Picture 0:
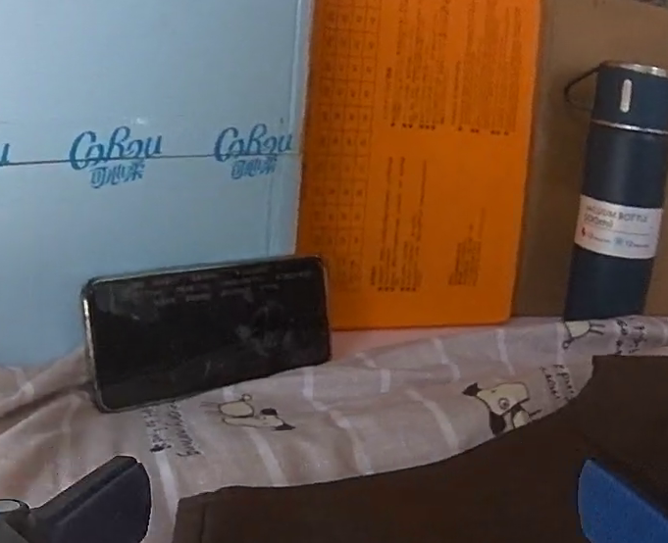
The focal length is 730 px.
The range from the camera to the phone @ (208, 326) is forty centimetres.
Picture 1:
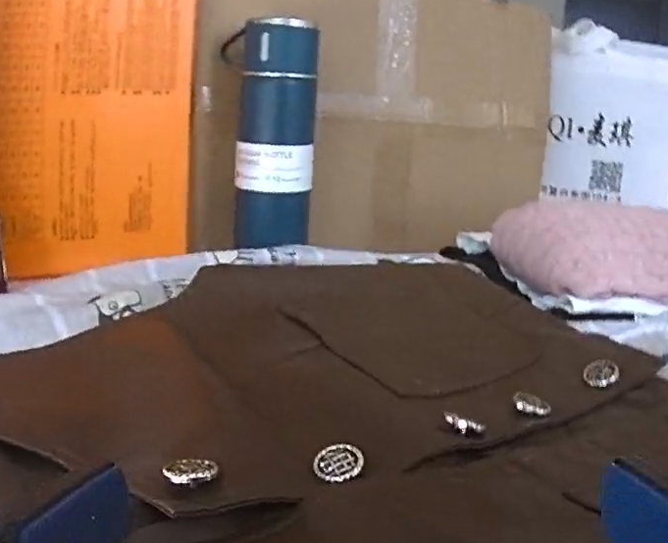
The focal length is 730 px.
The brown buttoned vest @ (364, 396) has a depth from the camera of thirty-four centimetres.
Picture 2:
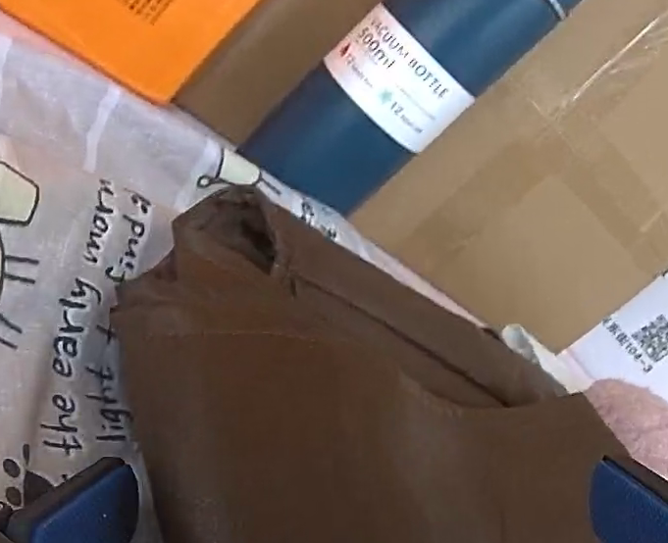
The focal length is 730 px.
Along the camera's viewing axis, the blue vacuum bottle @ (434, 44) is thirty centimetres out.
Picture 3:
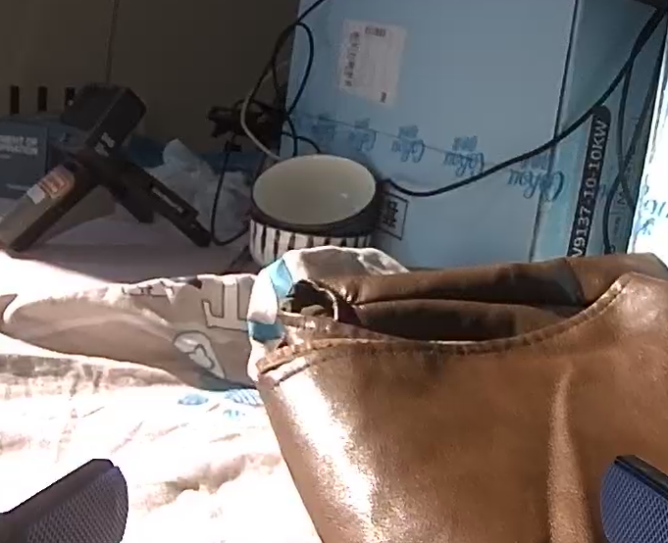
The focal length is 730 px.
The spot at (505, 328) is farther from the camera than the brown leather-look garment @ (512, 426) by seven centimetres.
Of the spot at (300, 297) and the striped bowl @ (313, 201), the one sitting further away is the striped bowl @ (313, 201).
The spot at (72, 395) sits thirty-three centimetres from the camera.
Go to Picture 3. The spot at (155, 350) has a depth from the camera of thirty-eight centimetres.
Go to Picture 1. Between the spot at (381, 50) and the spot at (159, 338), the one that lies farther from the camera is the spot at (381, 50).
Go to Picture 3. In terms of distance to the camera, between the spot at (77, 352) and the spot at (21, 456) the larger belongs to the spot at (77, 352).
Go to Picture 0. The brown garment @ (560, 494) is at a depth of twenty-nine centimetres.
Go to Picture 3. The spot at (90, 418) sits thirty-two centimetres from the camera.
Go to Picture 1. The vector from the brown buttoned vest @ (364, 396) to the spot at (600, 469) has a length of eleven centimetres.
